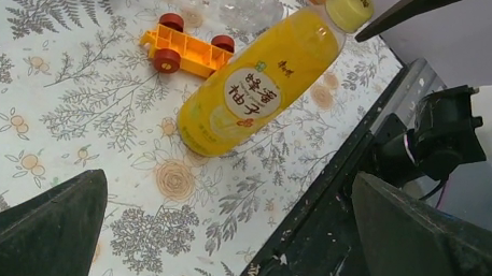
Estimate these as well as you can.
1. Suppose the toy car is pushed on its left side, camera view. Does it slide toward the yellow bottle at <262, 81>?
Yes.
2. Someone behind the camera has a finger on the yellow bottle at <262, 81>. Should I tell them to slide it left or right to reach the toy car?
Left.
